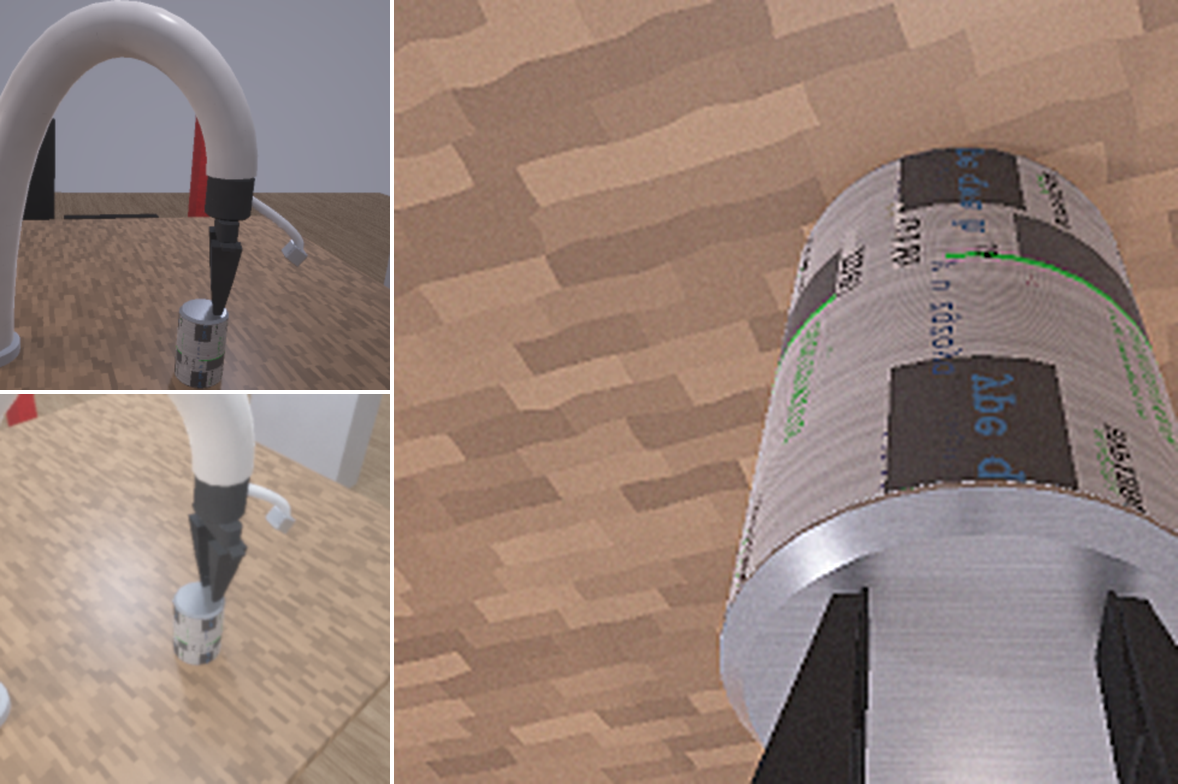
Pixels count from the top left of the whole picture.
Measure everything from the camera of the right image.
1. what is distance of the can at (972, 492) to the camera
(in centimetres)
approximately 11.5 cm
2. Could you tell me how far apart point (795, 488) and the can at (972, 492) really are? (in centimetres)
approximately 2.7 cm
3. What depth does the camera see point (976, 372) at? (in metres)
approximately 0.132 m
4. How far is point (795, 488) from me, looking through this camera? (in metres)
approximately 0.132 m
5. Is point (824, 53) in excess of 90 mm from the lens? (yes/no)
yes
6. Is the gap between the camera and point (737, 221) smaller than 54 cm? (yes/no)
yes
